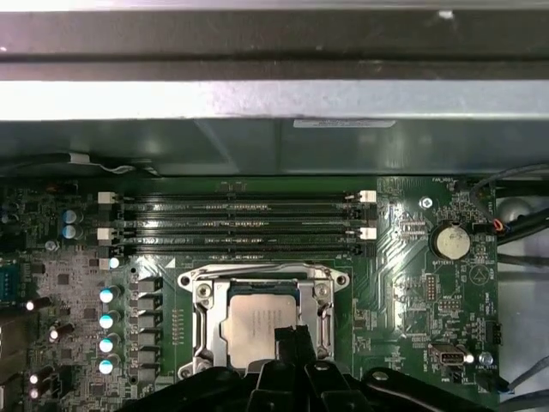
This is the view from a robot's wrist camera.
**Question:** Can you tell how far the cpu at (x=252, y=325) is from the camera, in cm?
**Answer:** 19.7 cm

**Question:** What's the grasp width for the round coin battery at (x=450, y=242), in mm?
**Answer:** 24 mm

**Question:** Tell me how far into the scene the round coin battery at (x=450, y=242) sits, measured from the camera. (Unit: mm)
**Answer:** 200 mm

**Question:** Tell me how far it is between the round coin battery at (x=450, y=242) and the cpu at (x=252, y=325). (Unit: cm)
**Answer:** 12.6 cm

